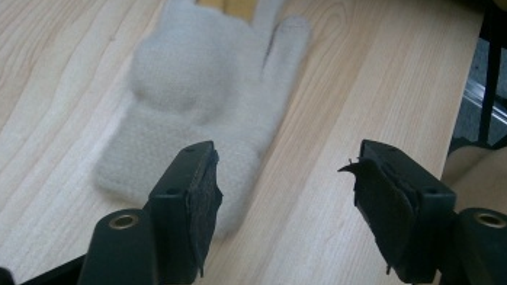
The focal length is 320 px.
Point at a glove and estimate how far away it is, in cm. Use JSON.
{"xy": [215, 64], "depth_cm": 18.9}
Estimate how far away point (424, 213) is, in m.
0.08
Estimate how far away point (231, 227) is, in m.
0.17
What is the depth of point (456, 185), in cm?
23.5
